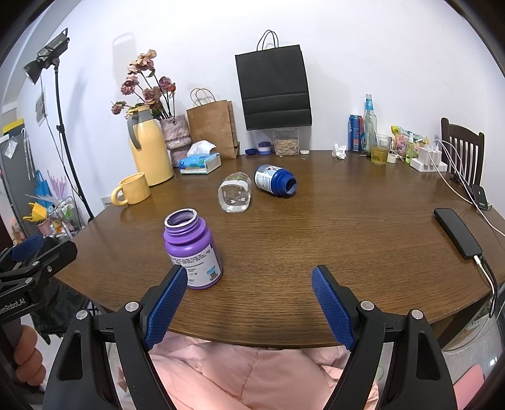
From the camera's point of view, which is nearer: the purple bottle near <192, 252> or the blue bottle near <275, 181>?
the purple bottle

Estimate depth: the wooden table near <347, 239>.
approx. 28.6 cm

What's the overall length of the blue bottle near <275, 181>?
approx. 10.3 cm

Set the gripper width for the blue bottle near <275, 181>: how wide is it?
approx. 6.3 cm

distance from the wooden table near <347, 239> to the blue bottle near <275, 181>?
approx. 19.8 cm

